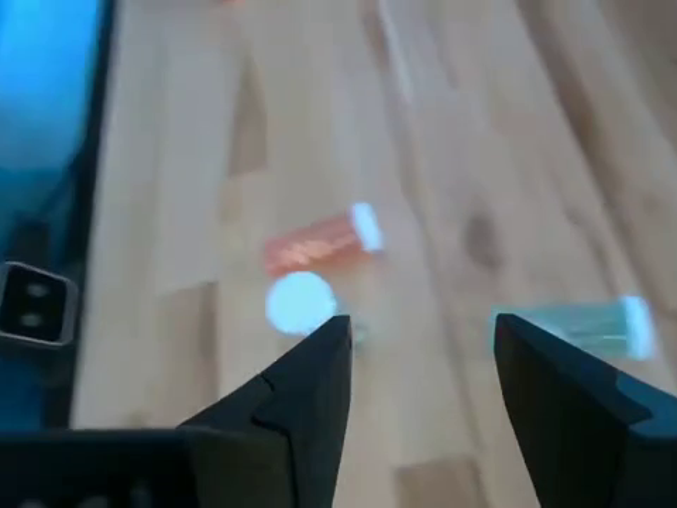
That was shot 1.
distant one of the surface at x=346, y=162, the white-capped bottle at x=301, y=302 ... surface at x=346, y=162
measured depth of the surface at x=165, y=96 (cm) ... 36.2
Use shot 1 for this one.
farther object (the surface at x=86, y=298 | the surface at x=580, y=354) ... surface at x=86, y=298
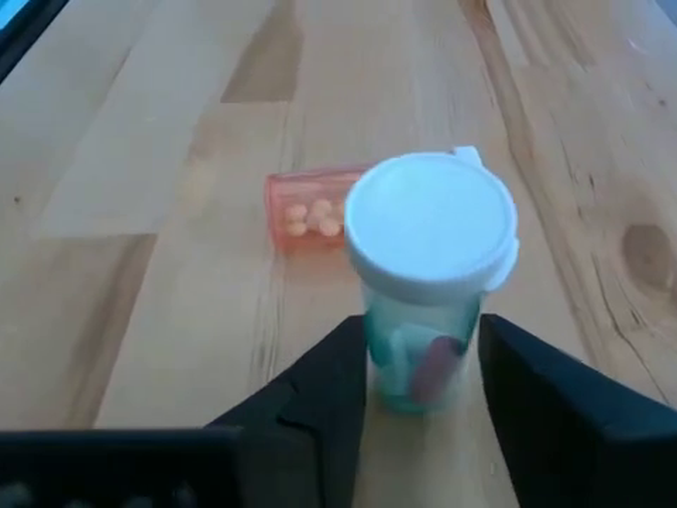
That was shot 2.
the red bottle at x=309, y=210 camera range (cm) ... 14.6
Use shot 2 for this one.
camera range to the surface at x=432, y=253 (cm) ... 6.7
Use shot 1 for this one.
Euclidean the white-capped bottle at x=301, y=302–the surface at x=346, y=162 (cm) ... 12.4
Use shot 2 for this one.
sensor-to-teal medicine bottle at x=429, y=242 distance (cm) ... 6.8
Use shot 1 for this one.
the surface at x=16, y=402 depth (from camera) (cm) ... 28.4
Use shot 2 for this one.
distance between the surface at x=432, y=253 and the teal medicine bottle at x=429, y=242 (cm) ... 0.2
